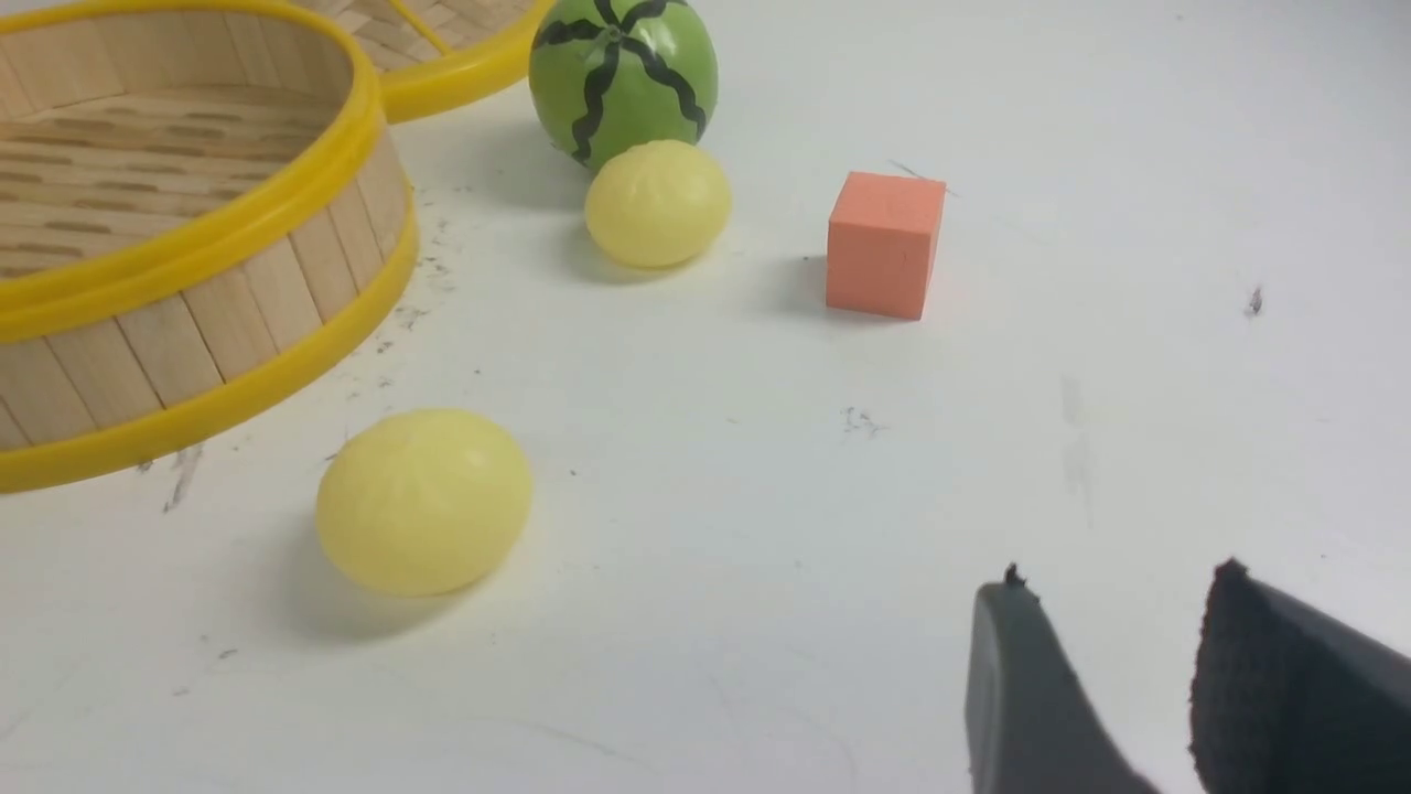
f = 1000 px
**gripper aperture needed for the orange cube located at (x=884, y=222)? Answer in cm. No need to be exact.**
3

